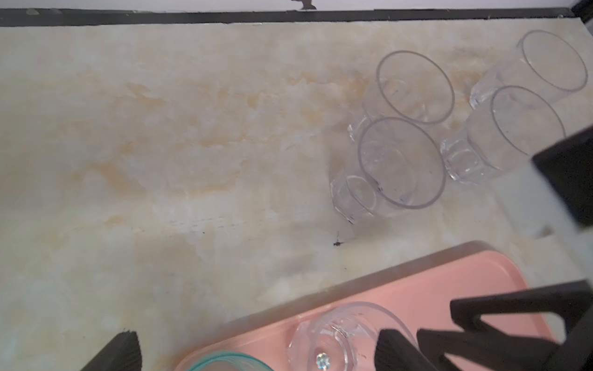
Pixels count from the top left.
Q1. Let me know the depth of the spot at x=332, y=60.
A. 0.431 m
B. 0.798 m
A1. A

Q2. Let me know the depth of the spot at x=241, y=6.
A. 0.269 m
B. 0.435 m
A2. B

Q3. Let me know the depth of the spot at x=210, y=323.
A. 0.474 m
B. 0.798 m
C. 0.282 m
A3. C

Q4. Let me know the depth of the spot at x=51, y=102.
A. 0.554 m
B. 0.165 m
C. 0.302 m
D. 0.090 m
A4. C

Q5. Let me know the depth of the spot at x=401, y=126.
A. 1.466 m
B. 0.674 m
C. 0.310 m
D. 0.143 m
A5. C

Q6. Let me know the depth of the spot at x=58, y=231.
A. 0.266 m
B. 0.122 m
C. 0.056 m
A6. A

